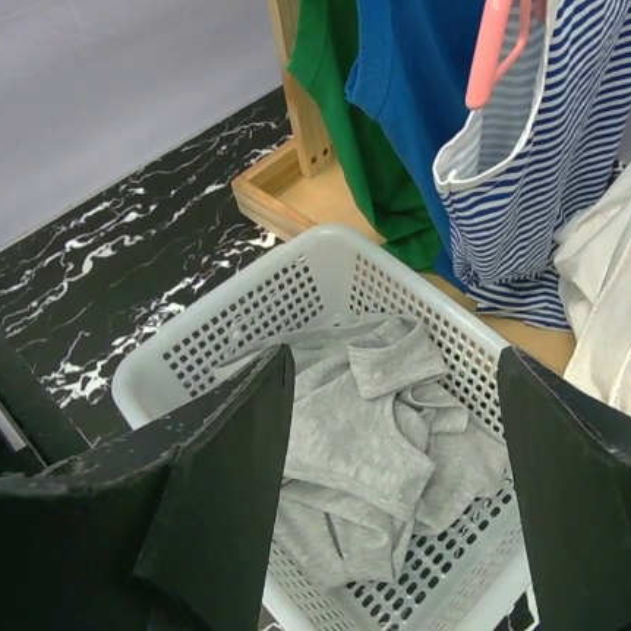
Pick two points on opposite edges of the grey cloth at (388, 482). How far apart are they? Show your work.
Actual span ≈ 22.8 cm
Endpoints: (370, 315), (399, 576)
Span in pixels = sqrt((399 - 370)^2 + (576 - 315)^2) = 263 px
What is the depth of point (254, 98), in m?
0.886
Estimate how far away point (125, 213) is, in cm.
74.1
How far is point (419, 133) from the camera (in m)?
0.434
